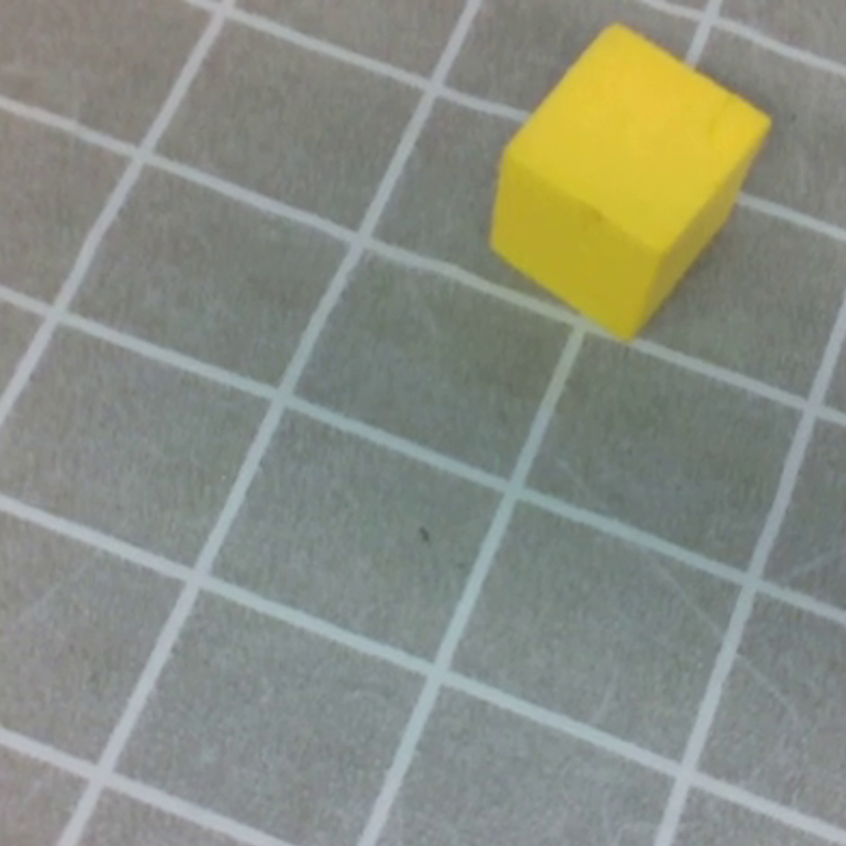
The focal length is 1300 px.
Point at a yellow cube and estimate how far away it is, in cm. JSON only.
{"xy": [631, 175], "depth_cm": 23.4}
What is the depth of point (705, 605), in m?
0.25
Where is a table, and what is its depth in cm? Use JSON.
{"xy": [205, 649], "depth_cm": 24.0}
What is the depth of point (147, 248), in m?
0.26
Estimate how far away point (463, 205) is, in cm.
27.1
